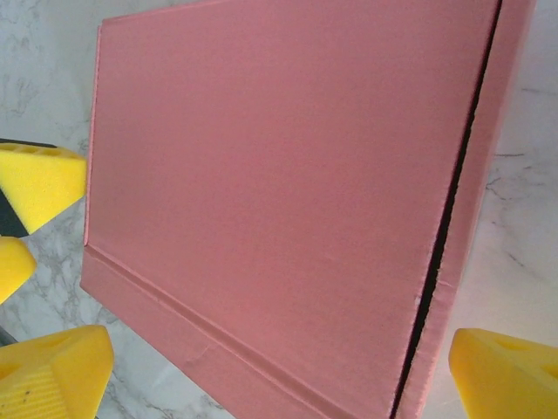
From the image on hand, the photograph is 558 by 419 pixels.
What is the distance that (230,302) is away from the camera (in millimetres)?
125

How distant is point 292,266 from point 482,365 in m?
0.055

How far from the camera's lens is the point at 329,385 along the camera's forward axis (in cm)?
10.1

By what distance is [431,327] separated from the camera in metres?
0.087

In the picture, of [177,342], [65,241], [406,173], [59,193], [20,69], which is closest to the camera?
[406,173]

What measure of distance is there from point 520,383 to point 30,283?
421mm

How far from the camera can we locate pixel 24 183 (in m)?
0.202

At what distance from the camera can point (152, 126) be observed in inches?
6.00

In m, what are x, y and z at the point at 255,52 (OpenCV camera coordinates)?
(-0.008, -0.056, 0.121)

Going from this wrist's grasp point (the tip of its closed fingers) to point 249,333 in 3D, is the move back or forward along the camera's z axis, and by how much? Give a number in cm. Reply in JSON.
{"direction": "forward", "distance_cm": 2.6}

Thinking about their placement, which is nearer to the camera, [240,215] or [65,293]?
[240,215]

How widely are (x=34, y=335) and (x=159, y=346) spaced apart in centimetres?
29.4

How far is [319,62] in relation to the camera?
0.341 feet

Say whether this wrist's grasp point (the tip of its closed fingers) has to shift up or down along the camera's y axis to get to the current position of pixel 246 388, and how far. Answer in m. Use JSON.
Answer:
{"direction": "down", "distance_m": 0.027}

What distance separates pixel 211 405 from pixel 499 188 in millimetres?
174

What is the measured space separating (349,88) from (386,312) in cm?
6.2

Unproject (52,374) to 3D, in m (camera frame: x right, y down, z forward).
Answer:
(-0.048, 0.034, 0.071)

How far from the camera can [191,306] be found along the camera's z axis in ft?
0.453

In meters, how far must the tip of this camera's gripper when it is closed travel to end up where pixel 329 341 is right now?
0.016

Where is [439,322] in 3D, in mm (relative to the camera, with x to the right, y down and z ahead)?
(41, 28, 87)

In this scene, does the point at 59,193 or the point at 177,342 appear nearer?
the point at 177,342

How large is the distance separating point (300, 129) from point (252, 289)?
5.6 cm

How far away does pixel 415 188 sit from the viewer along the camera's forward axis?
0.085 metres

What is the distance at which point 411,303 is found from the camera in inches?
3.43

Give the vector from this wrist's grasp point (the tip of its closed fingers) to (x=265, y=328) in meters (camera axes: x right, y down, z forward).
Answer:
(-0.005, 0.003, 0.022)

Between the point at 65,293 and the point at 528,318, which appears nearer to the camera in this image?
the point at 528,318

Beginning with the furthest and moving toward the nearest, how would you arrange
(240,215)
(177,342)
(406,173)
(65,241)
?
(65,241) → (177,342) → (240,215) → (406,173)
